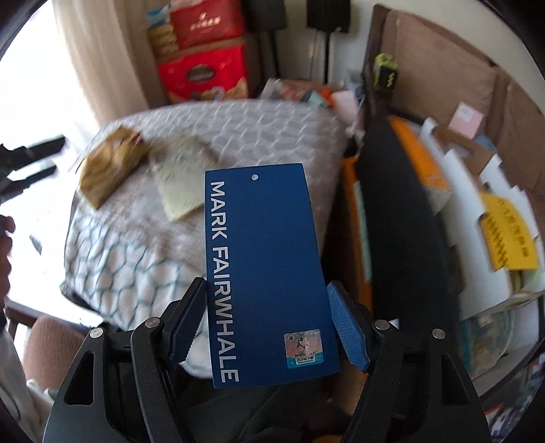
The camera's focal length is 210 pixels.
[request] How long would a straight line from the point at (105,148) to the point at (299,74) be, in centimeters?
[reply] 102.1 centimeters
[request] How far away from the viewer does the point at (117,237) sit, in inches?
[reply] 7.9 inches
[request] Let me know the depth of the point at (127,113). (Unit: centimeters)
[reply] 54.9 centimeters
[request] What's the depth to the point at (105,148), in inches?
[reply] 9.0 inches
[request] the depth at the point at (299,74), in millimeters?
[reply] 875 millimeters
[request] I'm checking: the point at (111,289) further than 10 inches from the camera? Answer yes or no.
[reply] no
